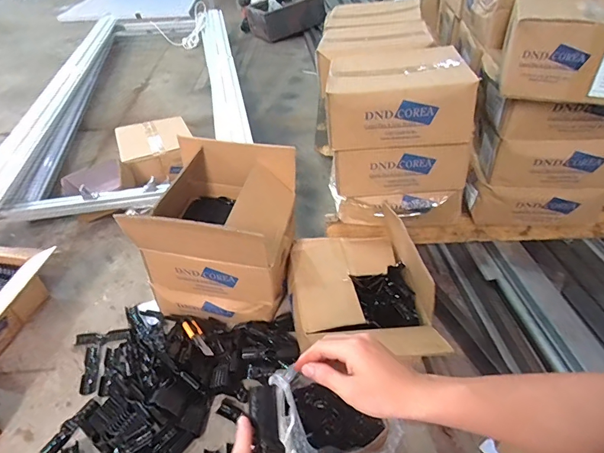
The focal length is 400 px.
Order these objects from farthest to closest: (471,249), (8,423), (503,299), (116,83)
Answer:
(116,83) → (471,249) → (503,299) → (8,423)

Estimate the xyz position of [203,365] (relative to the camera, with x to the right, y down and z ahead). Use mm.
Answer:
(-220, 310, 889)

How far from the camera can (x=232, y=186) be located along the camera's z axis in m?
1.06

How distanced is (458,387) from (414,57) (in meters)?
0.91

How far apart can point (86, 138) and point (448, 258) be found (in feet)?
5.35

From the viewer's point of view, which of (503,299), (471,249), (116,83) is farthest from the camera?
(116,83)

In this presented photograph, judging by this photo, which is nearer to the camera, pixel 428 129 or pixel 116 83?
pixel 428 129

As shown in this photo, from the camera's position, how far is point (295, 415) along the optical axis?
0.74 metres

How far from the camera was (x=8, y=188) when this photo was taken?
4.036 ft

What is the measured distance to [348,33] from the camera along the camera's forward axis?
49.31 inches

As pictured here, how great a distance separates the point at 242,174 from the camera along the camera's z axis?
103.1cm

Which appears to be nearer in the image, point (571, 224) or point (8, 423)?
point (8, 423)

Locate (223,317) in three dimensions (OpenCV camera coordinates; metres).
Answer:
(-0.199, 0.232, 1.017)

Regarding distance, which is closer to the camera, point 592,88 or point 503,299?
point 592,88

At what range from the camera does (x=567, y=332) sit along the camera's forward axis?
95.1 centimetres

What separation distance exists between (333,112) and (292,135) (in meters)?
0.94

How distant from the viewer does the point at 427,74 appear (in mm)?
833

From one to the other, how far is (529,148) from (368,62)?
0.47 m

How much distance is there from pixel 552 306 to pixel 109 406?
41.90 inches

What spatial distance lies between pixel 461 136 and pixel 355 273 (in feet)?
1.32

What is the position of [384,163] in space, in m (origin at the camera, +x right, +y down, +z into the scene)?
(0.193, -0.147, 0.942)

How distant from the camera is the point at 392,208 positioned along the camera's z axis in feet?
3.36

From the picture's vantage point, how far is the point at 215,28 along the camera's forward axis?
8.574 feet
